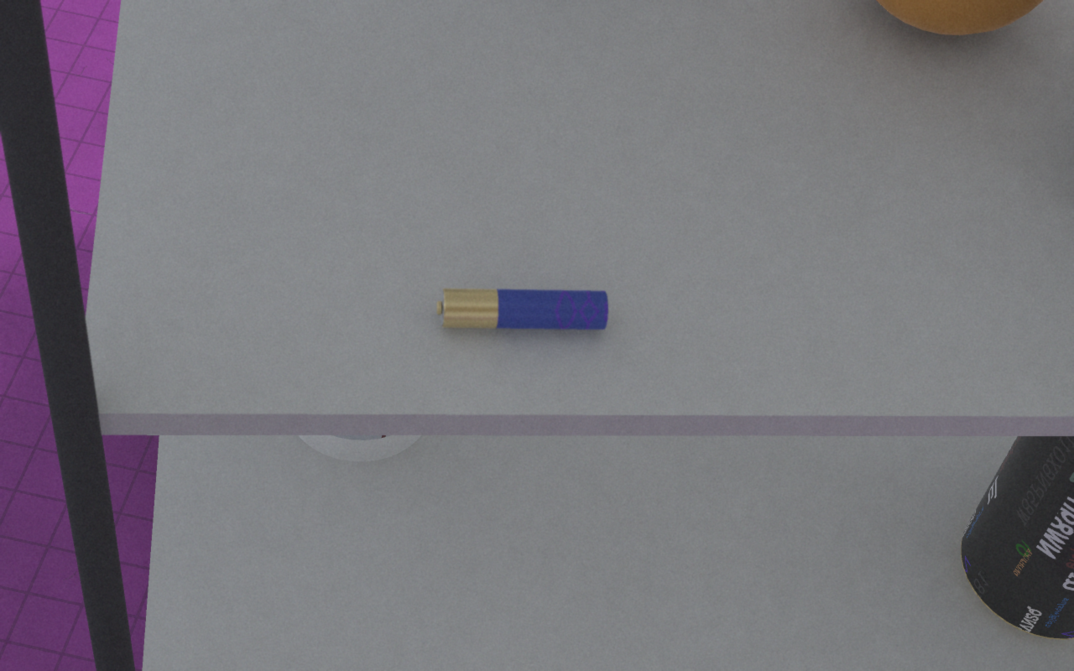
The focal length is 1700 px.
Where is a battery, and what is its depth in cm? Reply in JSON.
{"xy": [523, 309], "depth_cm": 44.7}
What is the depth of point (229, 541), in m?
0.651
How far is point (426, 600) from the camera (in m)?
0.644
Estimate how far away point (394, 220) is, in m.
0.474
